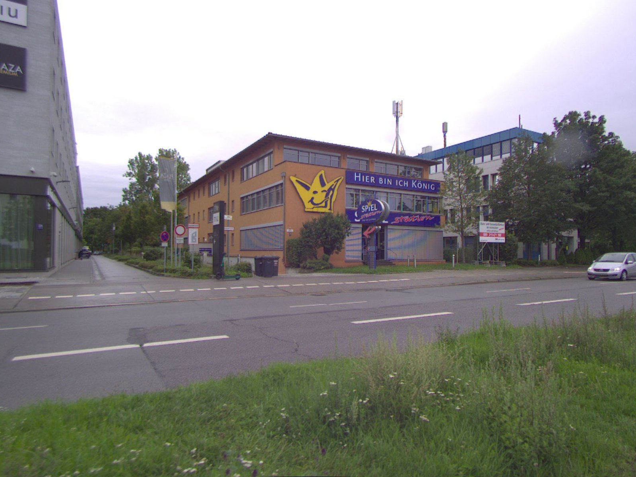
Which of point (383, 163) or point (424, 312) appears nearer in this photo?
point (424, 312)

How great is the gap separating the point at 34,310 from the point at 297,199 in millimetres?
21333

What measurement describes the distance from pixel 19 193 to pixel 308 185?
18236 mm

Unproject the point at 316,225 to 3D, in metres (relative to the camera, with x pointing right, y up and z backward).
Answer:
(-0.13, 0.88, -27.74)

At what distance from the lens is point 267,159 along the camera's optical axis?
32799 mm

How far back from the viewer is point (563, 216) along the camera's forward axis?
3532 centimetres

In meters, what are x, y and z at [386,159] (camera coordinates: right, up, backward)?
(6.53, 7.27, -37.79)

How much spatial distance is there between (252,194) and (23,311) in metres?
26.2

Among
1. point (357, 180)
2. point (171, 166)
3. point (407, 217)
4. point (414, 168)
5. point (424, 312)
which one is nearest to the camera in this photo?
point (424, 312)

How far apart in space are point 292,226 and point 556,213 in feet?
76.3

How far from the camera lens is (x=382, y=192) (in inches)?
1376

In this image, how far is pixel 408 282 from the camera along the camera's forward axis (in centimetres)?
1854

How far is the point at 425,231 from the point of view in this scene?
3753 centimetres

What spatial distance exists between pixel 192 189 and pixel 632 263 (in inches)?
1962

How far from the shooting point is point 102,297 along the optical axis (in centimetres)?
1253

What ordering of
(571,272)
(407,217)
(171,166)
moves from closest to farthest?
(171,166) < (571,272) < (407,217)

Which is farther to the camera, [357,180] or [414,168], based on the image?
[414,168]

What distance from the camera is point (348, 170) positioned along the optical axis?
3269 centimetres

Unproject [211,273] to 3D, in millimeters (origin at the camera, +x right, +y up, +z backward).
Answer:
(-5105, -1597, -18624)

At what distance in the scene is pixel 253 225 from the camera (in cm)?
3524

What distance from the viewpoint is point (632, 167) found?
35.1 m

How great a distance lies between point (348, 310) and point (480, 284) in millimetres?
10533

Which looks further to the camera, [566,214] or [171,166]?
[566,214]
